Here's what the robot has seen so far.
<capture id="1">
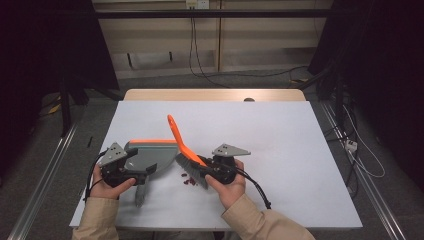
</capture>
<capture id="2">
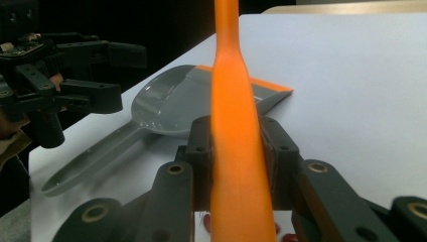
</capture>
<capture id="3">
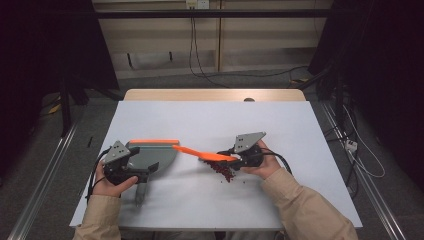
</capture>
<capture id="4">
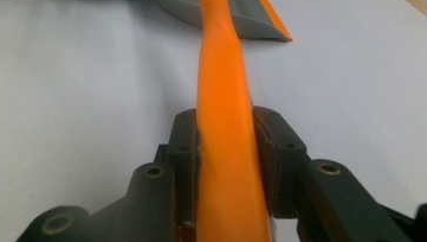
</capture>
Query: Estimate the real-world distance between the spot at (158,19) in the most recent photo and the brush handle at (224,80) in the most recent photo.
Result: 18.0 centimetres
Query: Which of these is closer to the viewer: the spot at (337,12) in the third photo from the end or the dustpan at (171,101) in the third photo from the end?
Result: The dustpan at (171,101) in the third photo from the end
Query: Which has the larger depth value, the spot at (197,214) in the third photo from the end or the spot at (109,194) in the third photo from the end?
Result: The spot at (109,194) in the third photo from the end
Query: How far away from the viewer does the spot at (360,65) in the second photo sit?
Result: 24.2 centimetres
